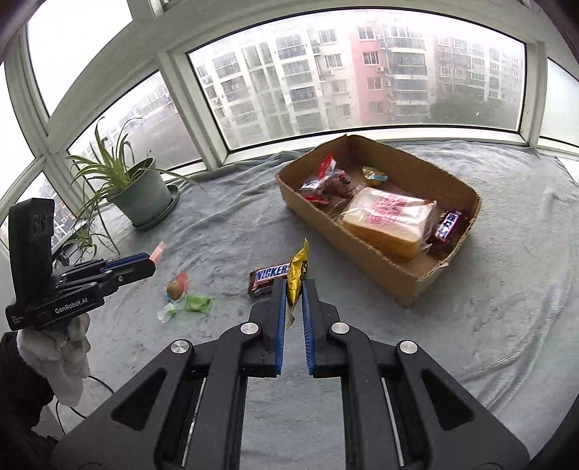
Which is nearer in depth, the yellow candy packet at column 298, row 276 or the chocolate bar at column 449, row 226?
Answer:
the yellow candy packet
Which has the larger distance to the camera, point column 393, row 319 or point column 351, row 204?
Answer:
point column 351, row 204
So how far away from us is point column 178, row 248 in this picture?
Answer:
roughly 36.5 cm
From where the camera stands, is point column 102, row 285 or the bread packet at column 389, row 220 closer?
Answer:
point column 102, row 285
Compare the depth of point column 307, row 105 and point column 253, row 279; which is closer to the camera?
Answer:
point column 253, row 279
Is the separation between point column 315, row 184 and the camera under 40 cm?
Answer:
yes
